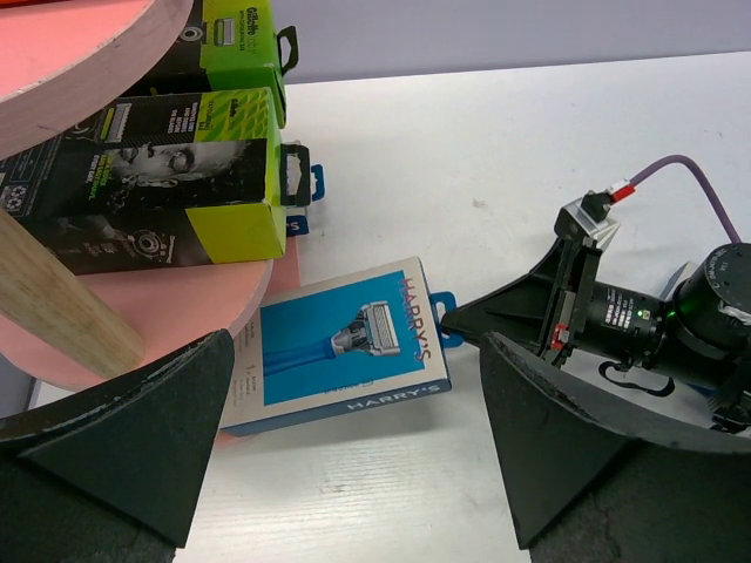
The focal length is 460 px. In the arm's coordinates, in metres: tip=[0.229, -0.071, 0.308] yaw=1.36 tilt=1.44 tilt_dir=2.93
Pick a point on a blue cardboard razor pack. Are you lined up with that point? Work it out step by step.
Blue cardboard razor pack: pixel (353, 343)
Going straight down, the gripper lands at: (368, 486)
Error right in the image ≈ -0.012 m
Error up in the image ≈ 0.089 m
Image right, in the arm's axes = (cos(yaw), sin(yaw)) = (cos(1.36), sin(1.36)) = (0.209, 0.978)
Image up, in the arm's axes = (-sin(yaw), cos(yaw)) = (-0.978, 0.209)
Move = error right × image right + error up × image up = -0.012 × (0.209, 0.978) + 0.089 × (-0.978, 0.209) = (-0.090, 0.007) m
New position = tip + move = (0.229, -0.071) + (-0.090, 0.007) = (0.139, -0.064) m
Distance to move = √((-0.090)² + 0.007²) = 0.090 m
Lined up (within 0.02 m)? 0.090 ≥ 0.02, so no
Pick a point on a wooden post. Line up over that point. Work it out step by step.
Wooden post: pixel (42, 298)
Going straight down, the gripper lands at: (368, 486)
Error right in the image ≈ -0.126 m
Error up in the image ≈ 0.025 m
Image right, in the arm's axes = (cos(yaw), sin(yaw)) = (cos(1.36), sin(1.36)) = (0.209, 0.978)
Image up, in the arm's axes = (-sin(yaw), cos(yaw)) = (-0.978, 0.209)
Move = error right × image right + error up × image up = -0.126 × (0.209, 0.978) + 0.025 × (-0.978, 0.209) = (-0.051, -0.118) m
New position = tip + move = (0.229, -0.071) + (-0.051, -0.118) = (0.178, -0.189) m
Distance to move = √((-0.051)² + (-0.118)²) = 0.129 m
Lined up to begin with (within 0.02 m)? 0.129 ≥ 0.02, so no
